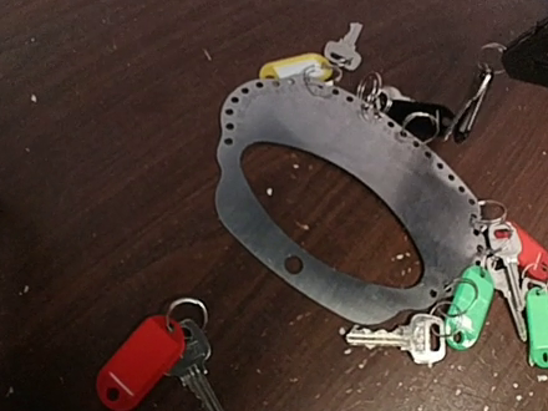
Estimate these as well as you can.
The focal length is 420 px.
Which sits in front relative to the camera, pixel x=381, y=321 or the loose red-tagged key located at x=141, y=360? The loose red-tagged key located at x=141, y=360.
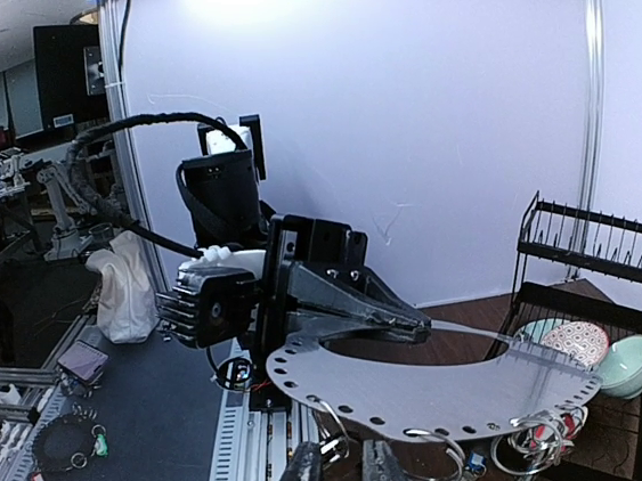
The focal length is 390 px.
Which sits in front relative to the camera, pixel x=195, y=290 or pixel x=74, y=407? Pixel x=195, y=290.
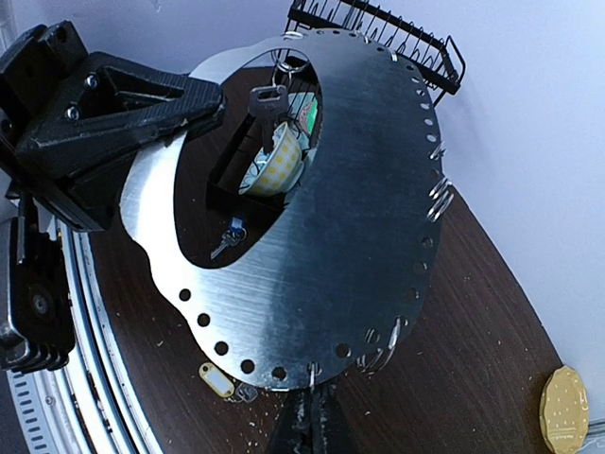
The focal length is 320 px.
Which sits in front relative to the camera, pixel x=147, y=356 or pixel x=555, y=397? Pixel x=147, y=356.
